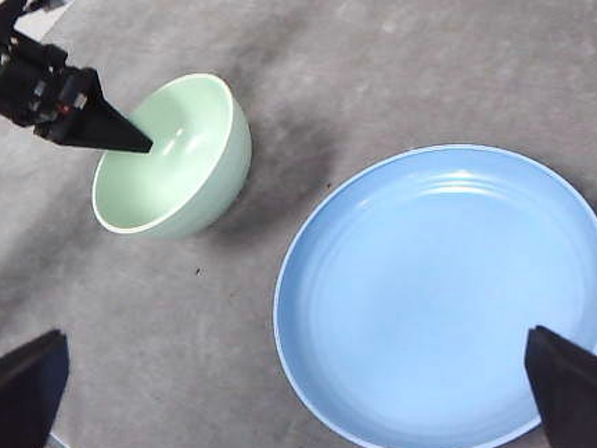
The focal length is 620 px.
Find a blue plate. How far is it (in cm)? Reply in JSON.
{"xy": [419, 275], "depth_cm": 39.4}
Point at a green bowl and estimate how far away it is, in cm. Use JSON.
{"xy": [169, 192], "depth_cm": 52.3}
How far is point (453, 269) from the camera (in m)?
0.39
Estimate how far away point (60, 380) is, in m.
0.12
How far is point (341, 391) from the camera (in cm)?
36.8
